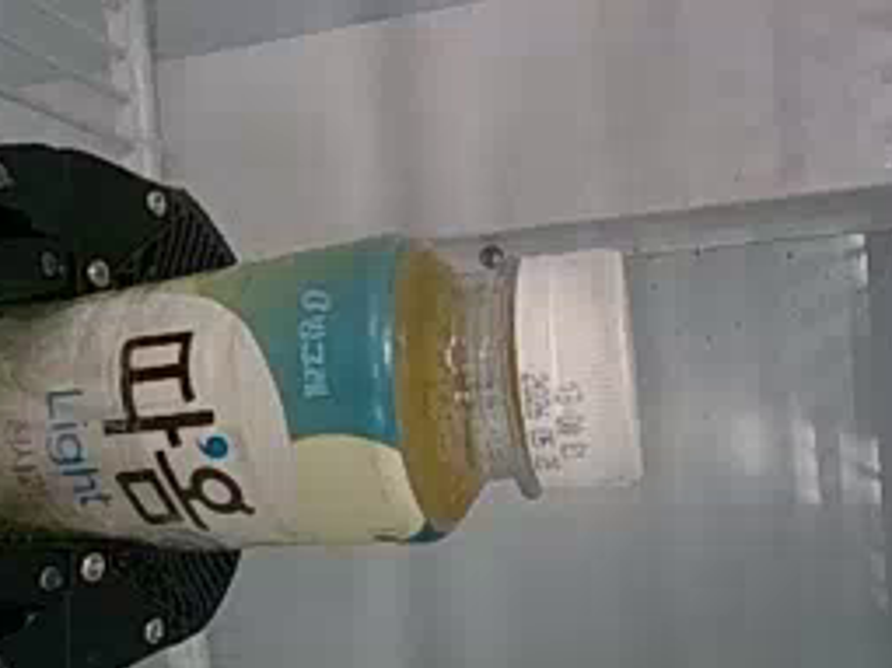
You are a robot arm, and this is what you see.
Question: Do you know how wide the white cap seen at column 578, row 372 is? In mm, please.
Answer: about 16 millimeters

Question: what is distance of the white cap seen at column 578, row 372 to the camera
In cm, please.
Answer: about 11 centimeters

